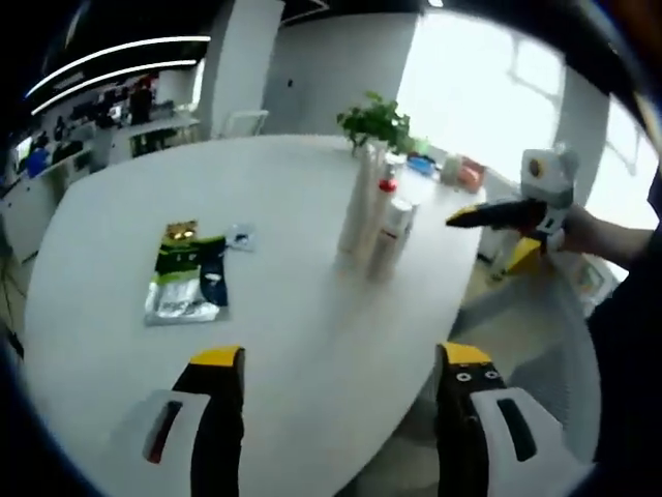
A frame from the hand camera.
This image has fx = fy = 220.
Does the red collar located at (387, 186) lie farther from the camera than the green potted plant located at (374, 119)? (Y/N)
N
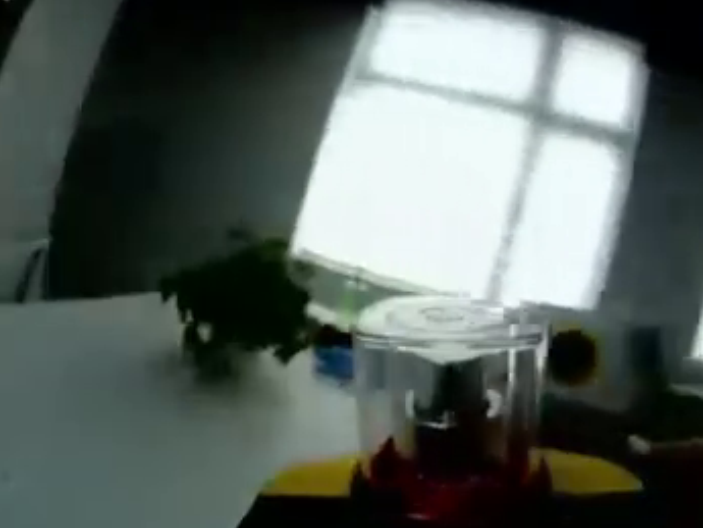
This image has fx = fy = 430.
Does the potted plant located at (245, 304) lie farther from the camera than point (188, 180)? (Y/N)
N
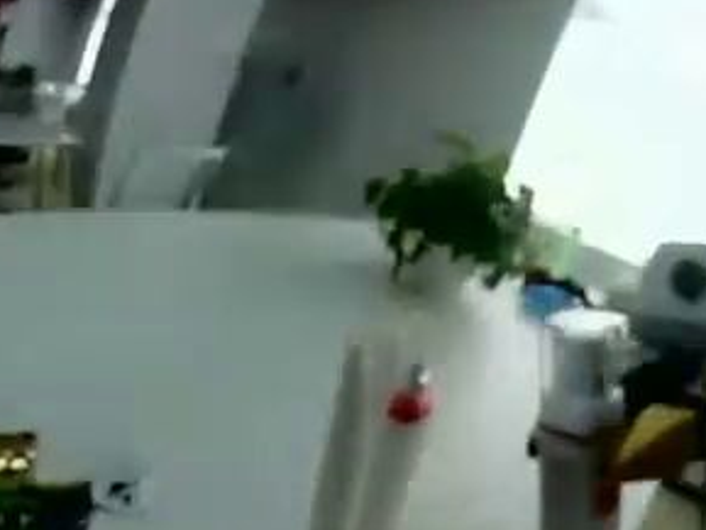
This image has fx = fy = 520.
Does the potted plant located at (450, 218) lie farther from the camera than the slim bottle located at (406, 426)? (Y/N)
Y
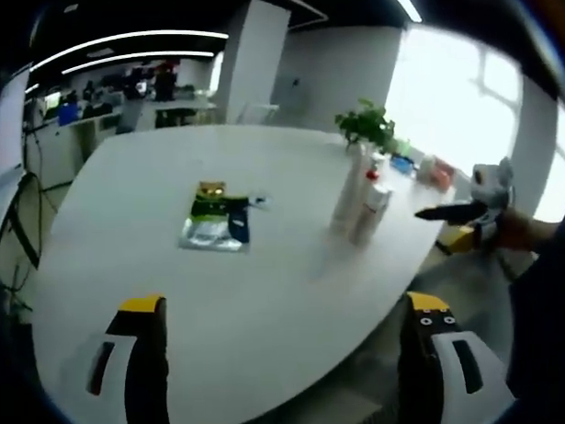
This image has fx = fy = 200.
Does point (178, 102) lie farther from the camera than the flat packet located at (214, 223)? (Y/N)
Y
